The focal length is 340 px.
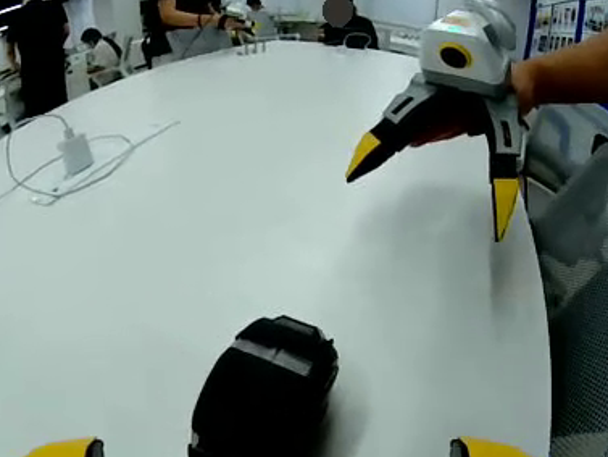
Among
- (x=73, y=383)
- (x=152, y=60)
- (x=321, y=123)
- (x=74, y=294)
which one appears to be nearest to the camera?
(x=73, y=383)

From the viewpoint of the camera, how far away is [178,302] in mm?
249

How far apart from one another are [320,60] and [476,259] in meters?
1.14

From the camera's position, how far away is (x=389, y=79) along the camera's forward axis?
39.02 inches

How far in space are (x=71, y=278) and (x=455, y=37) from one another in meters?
0.39

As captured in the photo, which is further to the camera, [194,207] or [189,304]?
[194,207]

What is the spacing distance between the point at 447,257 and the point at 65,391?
1.139 ft

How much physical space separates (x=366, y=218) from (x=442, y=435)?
22.5 centimetres

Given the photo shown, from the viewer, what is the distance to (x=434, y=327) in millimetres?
243

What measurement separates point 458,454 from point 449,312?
18.7 cm

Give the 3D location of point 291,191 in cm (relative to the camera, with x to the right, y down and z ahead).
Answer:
(-1.4, -4.2, 38.5)

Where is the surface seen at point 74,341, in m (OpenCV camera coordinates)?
(-0.179, 0.081, 0.210)

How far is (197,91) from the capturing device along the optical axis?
0.78 meters

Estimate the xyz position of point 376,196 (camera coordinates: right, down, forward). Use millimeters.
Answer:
(83, -39, 388)

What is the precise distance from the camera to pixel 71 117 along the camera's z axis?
709mm

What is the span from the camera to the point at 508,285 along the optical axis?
0.934ft

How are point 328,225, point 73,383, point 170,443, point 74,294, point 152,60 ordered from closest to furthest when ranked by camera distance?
point 170,443
point 73,383
point 74,294
point 328,225
point 152,60

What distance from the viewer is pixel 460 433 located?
17.4cm

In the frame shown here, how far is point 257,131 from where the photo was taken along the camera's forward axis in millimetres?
538

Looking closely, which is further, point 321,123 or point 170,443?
point 321,123

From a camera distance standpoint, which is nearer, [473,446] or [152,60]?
[473,446]

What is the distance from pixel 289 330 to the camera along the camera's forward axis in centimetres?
13.7

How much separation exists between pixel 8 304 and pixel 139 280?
5.84 inches
